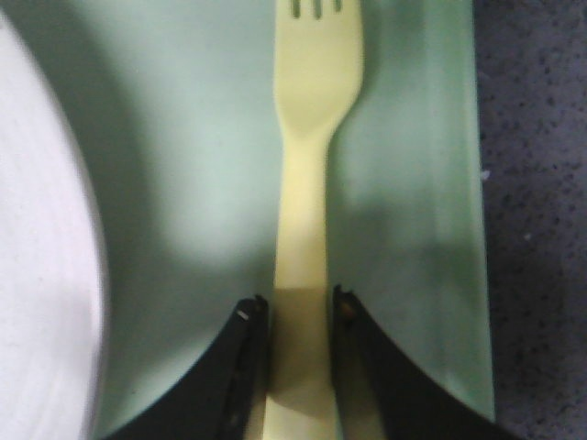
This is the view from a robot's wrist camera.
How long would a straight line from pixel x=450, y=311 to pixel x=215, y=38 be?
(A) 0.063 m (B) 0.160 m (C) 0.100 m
(C) 0.100 m
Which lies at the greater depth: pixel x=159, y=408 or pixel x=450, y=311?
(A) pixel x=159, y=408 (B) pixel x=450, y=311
(B) pixel x=450, y=311
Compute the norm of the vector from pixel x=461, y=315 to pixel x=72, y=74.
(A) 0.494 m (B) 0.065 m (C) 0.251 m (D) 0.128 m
(D) 0.128 m
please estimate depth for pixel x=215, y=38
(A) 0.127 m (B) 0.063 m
(A) 0.127 m
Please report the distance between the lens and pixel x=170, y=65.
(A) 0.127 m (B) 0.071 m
(A) 0.127 m
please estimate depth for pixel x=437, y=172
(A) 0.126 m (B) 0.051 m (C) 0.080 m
(A) 0.126 m
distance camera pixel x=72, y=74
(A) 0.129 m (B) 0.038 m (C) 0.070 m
(A) 0.129 m
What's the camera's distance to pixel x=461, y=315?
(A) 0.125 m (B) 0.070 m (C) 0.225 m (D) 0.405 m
(A) 0.125 m
